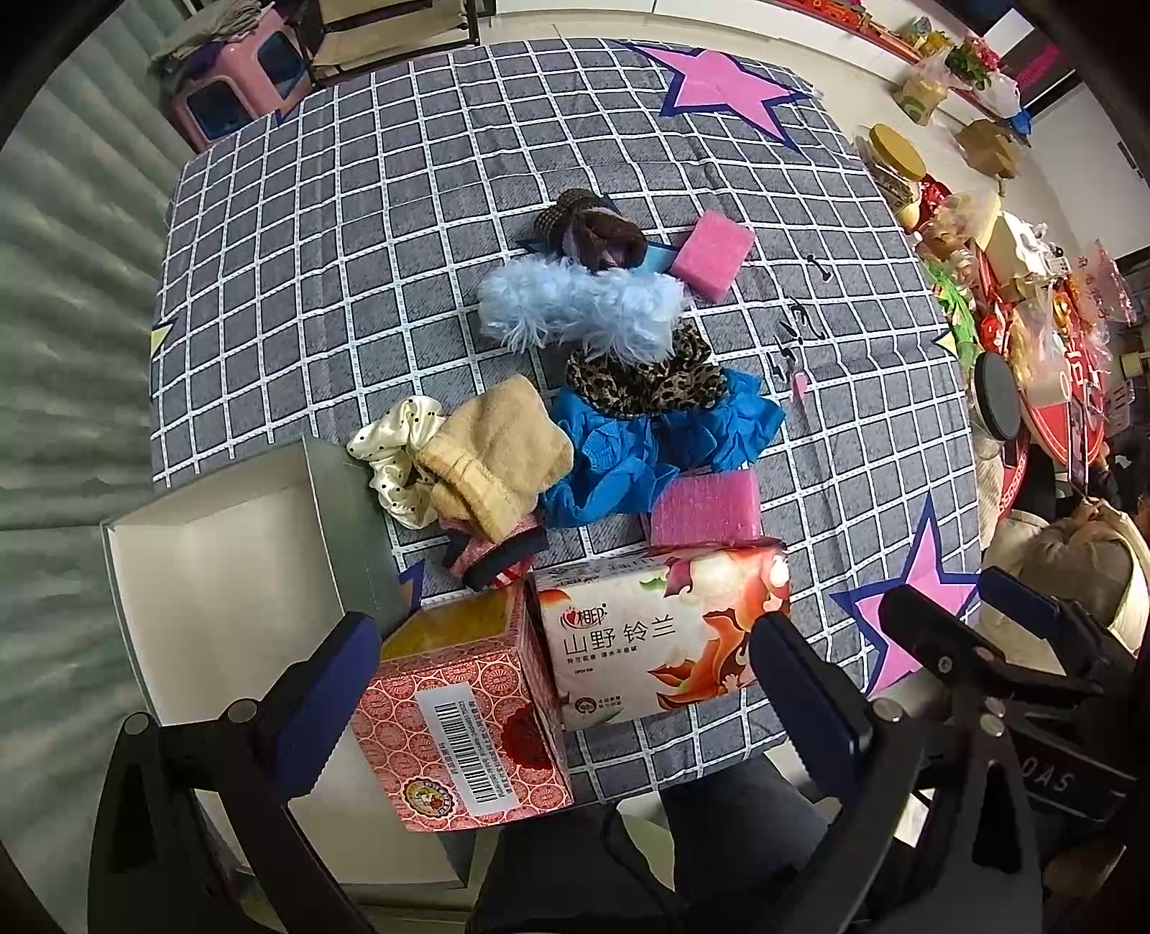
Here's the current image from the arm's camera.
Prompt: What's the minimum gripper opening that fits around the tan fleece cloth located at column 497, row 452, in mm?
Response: 80 millimetres

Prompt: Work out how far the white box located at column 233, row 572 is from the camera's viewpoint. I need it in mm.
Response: 275 millimetres

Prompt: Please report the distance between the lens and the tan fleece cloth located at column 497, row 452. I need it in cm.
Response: 22.5 centimetres

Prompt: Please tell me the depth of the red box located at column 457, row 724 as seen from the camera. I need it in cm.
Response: 14.4 centimetres

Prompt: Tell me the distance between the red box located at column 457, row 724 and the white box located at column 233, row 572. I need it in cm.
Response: 25.9 centimetres

